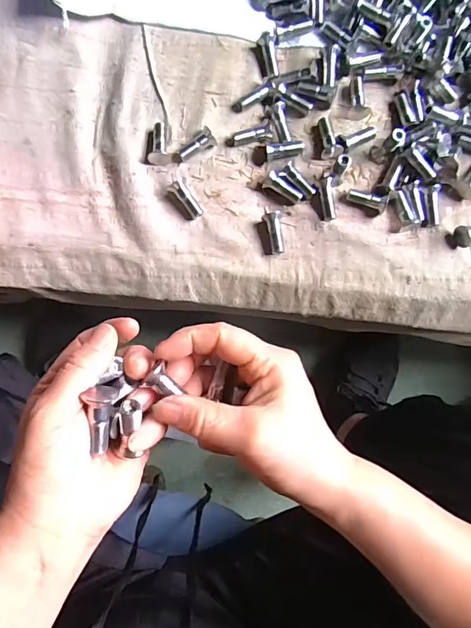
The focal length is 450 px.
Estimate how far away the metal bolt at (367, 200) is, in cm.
39.6
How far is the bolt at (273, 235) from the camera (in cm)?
39.2
